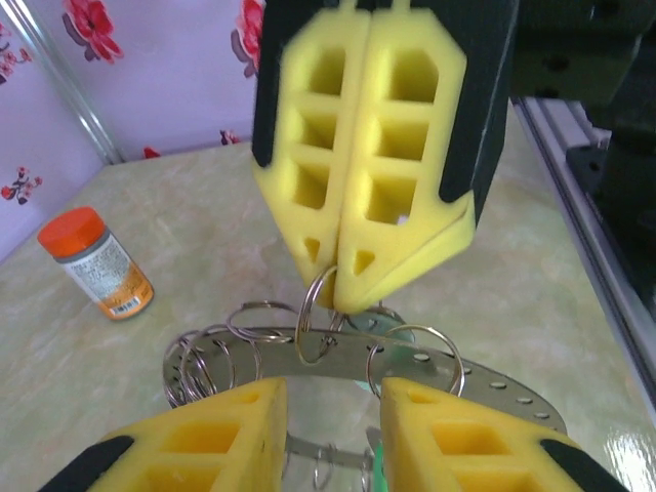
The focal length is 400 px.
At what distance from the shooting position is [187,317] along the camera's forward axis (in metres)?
0.388

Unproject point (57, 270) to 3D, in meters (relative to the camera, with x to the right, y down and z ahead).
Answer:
(-0.349, 0.031, 0.515)

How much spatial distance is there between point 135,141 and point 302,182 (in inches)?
31.25

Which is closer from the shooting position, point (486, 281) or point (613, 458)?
point (613, 458)

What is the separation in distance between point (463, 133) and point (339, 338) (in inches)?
2.33

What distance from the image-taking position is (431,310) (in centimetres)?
32.3

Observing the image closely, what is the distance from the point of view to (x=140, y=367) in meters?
0.354

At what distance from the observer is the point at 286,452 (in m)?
0.264

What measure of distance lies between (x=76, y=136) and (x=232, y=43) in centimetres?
34.2

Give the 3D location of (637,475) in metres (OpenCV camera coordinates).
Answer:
(0.162, 0.120, 0.210)

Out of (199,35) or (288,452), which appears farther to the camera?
(199,35)

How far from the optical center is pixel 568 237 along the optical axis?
13.56 inches

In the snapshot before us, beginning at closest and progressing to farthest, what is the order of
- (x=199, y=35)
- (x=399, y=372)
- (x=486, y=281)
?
(x=399, y=372), (x=486, y=281), (x=199, y=35)

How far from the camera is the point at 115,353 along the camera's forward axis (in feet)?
1.229

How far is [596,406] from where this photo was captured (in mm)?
239

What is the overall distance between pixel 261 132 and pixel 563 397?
0.834 feet

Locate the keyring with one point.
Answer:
(460, 372)

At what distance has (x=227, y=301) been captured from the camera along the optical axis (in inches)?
15.35
